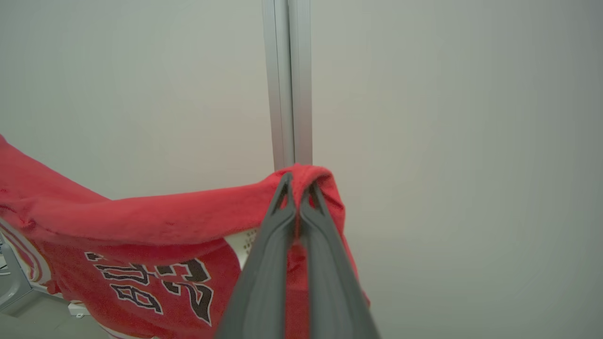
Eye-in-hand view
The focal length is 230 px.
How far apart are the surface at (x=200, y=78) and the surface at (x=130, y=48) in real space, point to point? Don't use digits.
six inches
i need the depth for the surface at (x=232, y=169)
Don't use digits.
sixteen inches
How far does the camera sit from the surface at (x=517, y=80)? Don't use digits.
eleven inches
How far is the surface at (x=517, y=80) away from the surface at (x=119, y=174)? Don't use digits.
twenty-seven inches
